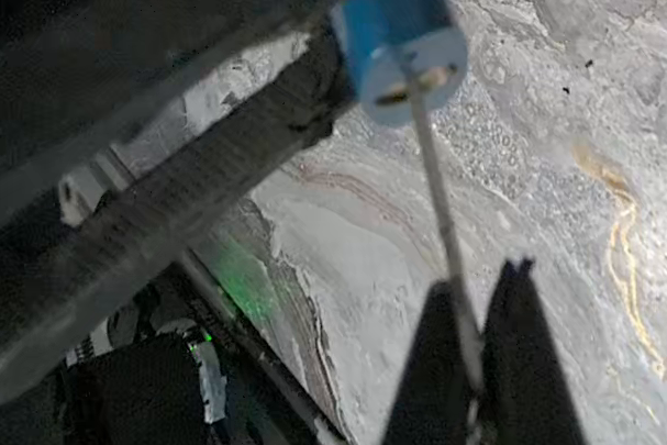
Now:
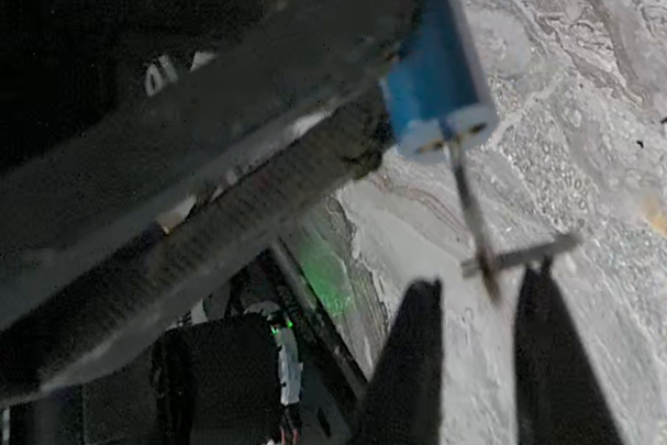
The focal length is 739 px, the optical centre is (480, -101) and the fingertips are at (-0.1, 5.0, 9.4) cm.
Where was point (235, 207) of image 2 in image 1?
[162, 188]
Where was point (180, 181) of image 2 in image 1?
[103, 119]
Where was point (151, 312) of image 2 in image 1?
[60, 317]
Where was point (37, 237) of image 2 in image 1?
out of view
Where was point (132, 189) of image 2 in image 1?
[40, 128]
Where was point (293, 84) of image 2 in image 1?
[240, 1]
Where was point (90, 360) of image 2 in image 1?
out of view
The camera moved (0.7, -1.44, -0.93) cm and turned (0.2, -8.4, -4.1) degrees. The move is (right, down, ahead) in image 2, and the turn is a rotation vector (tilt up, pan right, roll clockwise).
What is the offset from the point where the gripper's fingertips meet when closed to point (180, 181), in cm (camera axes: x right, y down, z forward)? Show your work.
Same point in image 1: (103, 119)
Lens distortion: small
Corrected for the turn = (103, 119) rotated by (-0.2, 8.4, 4.1) degrees = (217, 86)
Parallax in y = 86 - 181 = -95 px
Pixels from centre = 86 - (-101) = 187 px
Depth = (focal length * move down - pixels from centre * move ahead) / parallax = (739 * (-1.44) - 187 * (-0.93)) / (-95) = (-1064.16 - (-173.91)) / (-95) = -890.25 / (-95) = 9.4 cm
Right of the camera ~ -3.8 cm
Down from the camera ~ 3.3 cm
Offset = (right, down, depth) - fingertips = (-3.8, 3.3, 9.4) - (-0.1, 5.0, 9.4) = (-3.7, -1.7, 0.0) cm
Is that point where the fingertips would close? maybe
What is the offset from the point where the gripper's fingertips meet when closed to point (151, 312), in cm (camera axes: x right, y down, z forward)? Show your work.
Same point in image 1: (60, 317)
Lens distortion: small, but non-square pixels can throw off triangulation
Depth ~ 11.7 cm
Right of the camera ~ -5.2 cm
Down from the camera ~ 6.1 cm
Offset = (right, down, depth) - fingertips = (-5.2, 6.1, 11.7) - (-0.1, 5.0, 9.4) = (-5.1, 1.1, 2.3) cm
Is that point where the fingertips would close? no
